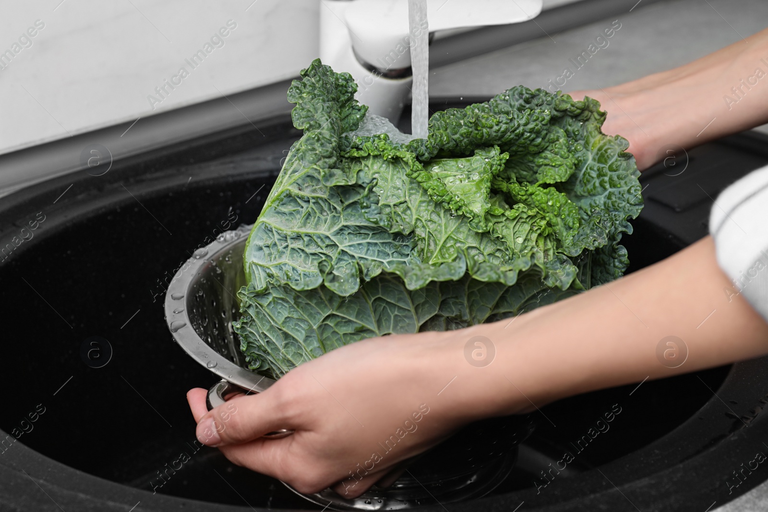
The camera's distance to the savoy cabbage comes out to 582 mm.
